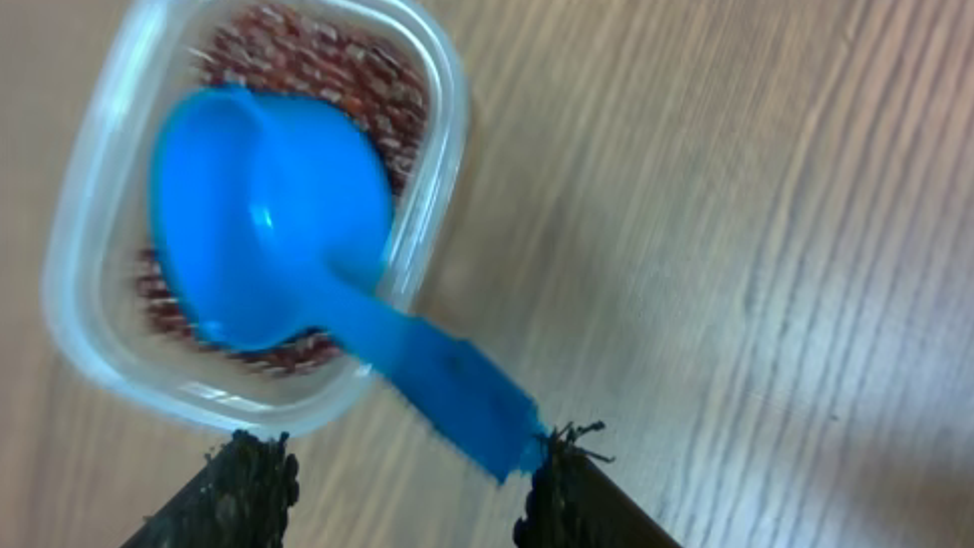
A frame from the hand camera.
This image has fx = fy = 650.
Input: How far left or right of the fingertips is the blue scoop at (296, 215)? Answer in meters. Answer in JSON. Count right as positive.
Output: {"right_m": -0.037}
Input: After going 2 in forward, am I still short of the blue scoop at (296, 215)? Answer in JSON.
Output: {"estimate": true}
